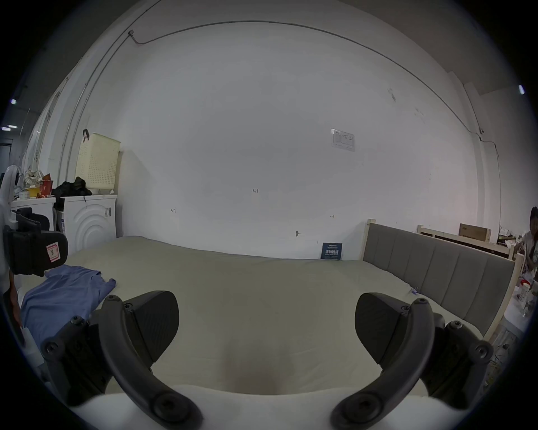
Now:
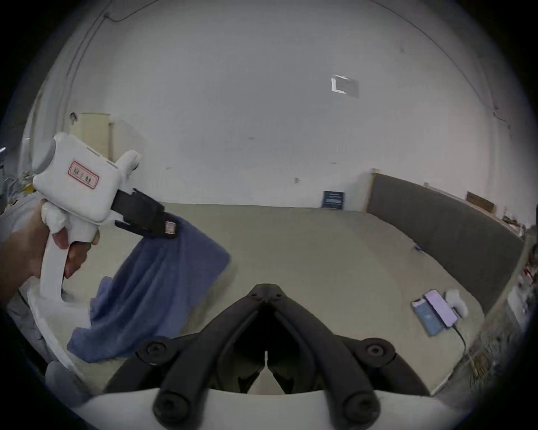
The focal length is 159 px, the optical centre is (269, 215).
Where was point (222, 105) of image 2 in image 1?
[230, 155]
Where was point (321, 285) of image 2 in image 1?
[327, 334]
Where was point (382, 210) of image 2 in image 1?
[378, 258]
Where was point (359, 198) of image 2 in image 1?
[356, 248]
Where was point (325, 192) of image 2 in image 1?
[324, 244]
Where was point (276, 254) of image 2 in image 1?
[283, 307]
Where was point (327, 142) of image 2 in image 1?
[326, 196]
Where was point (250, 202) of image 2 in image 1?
[252, 252]
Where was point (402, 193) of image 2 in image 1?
[397, 241]
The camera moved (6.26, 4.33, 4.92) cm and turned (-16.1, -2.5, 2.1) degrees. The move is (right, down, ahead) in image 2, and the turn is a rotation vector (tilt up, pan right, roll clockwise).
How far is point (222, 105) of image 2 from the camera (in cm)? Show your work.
In image 1: (230, 155)
Lens distortion: too large to triangulate
Estimated depth: about 91.2 cm
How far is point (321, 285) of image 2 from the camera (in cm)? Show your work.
In image 1: (327, 334)
Lens distortion: too large to triangulate
Estimated depth: about 42.2 cm
